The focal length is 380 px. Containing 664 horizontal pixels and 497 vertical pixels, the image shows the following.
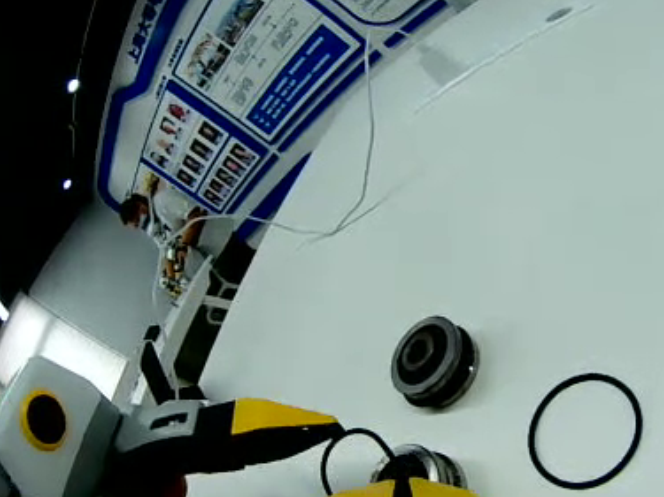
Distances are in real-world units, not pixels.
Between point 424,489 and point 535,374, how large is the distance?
7.3 cm

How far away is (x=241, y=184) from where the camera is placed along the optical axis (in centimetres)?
333.5

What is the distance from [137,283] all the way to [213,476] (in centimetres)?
427.3

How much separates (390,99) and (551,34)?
388 millimetres

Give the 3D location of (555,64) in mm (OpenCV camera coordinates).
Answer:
(193, -181, 272)

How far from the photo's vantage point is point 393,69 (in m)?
0.916

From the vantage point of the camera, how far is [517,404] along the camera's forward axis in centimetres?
12.7

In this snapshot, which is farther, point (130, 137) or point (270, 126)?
point (130, 137)

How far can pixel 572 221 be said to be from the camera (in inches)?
6.29

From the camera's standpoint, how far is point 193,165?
129.54 inches

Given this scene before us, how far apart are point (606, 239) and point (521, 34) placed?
1.269 ft

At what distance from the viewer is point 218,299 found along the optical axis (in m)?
2.141

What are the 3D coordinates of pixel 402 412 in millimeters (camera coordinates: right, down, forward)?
(35, 86, 179)

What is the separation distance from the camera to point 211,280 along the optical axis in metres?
2.281

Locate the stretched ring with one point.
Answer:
(351, 437)

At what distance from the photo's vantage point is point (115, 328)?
3739 mm

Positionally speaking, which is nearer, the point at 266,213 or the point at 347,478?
the point at 347,478

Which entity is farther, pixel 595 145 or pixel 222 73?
pixel 222 73
